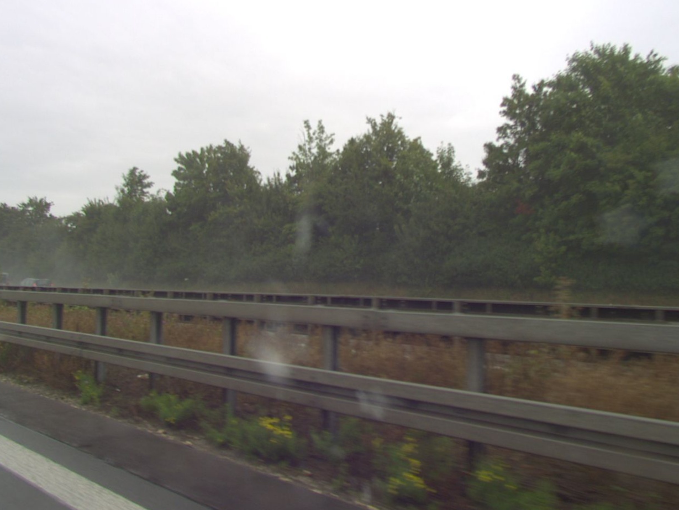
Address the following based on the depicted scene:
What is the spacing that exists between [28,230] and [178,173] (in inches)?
1178

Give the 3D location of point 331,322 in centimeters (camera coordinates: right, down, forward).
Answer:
(-7, 54, 455)

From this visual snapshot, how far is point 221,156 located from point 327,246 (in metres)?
15.7

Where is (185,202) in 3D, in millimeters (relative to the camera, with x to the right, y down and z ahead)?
(-13636, -4520, 48242)

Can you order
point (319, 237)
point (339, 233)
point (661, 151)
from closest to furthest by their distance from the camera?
point (661, 151)
point (339, 233)
point (319, 237)

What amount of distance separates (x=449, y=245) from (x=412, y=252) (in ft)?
7.41

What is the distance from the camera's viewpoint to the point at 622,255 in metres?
26.9

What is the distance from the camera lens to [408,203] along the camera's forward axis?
1369 inches

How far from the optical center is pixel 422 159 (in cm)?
3525

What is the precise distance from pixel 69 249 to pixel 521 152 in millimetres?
50223

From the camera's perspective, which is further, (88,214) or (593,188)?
(88,214)

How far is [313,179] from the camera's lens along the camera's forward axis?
46.6 m

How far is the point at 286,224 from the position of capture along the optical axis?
1633 inches

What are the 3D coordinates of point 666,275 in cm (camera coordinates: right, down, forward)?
(1434, 88, 2500)

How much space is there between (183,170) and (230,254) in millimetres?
11818

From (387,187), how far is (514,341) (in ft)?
101

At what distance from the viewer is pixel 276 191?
45.6 meters

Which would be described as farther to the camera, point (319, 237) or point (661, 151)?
point (319, 237)

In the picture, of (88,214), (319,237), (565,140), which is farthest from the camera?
(88,214)

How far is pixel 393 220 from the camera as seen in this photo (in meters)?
33.7

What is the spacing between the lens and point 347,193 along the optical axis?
37.0m

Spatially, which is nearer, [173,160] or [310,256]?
[310,256]

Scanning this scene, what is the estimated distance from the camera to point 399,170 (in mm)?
35379
